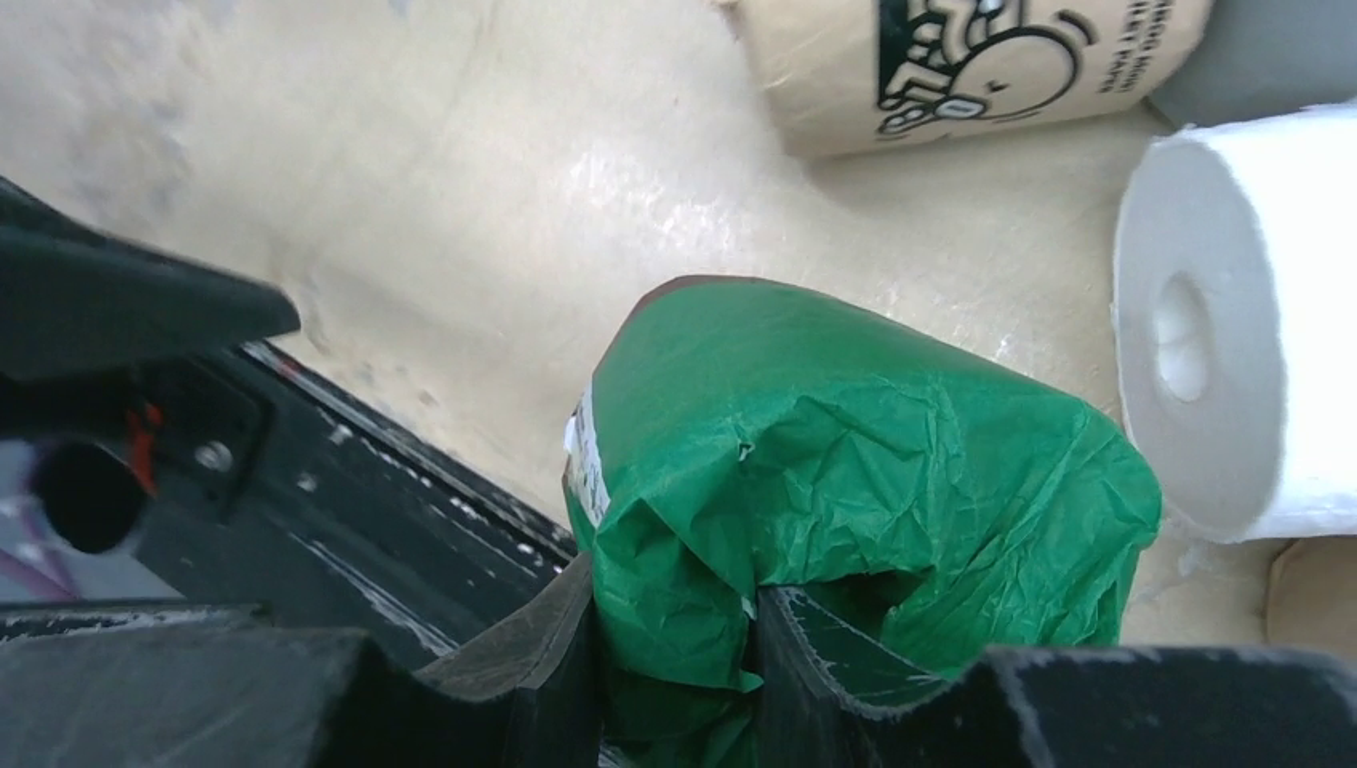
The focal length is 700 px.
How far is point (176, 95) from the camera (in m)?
0.361
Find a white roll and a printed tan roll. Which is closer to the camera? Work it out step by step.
White roll: at (1236, 264), depth ≈ 15.8 cm
Printed tan roll: at (888, 72), depth ≈ 19.2 cm
Comparison: 15.8 < 19.2
Closer: white roll
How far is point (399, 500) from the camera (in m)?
0.329
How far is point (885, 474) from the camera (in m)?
0.116
